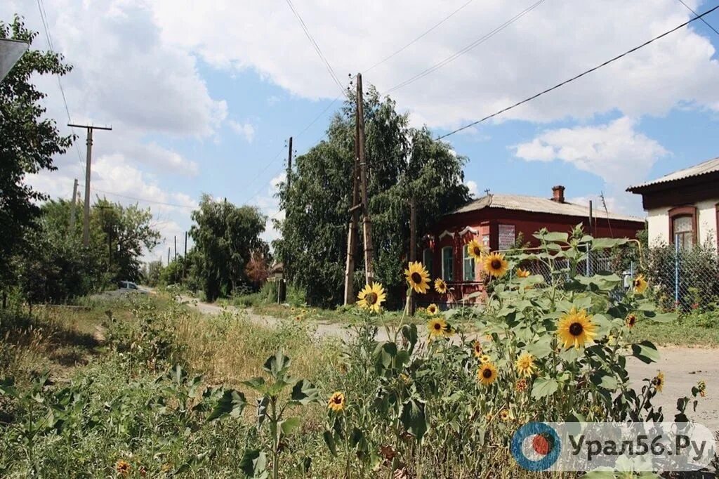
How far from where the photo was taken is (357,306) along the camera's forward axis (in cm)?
367

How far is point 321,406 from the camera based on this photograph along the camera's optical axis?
170 inches

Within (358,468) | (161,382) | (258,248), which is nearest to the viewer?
(358,468)

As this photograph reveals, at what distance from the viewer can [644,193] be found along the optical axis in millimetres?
19781

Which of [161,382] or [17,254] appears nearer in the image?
[161,382]

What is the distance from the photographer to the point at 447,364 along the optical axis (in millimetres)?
3246

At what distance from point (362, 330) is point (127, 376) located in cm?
279

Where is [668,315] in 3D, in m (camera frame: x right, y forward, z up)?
(1.52, 2.90, -0.37)

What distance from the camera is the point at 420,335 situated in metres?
3.92

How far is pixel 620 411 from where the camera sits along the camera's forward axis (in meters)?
3.17

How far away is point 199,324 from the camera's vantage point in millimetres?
9156

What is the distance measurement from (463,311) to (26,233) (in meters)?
10.4

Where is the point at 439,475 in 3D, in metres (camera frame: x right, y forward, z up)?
(0.37, 2.75, -1.09)

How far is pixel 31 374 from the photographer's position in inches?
209

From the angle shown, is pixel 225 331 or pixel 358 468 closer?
pixel 358 468

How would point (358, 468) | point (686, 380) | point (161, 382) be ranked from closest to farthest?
point (358, 468) → point (161, 382) → point (686, 380)

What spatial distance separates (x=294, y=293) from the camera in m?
27.9

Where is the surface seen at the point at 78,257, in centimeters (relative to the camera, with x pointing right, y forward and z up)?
(-949, 1994, -60)

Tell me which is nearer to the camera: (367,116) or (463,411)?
(463,411)

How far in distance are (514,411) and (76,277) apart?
749 inches

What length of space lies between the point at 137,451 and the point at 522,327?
200cm

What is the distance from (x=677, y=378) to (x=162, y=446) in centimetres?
696

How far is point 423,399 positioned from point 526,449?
601 millimetres
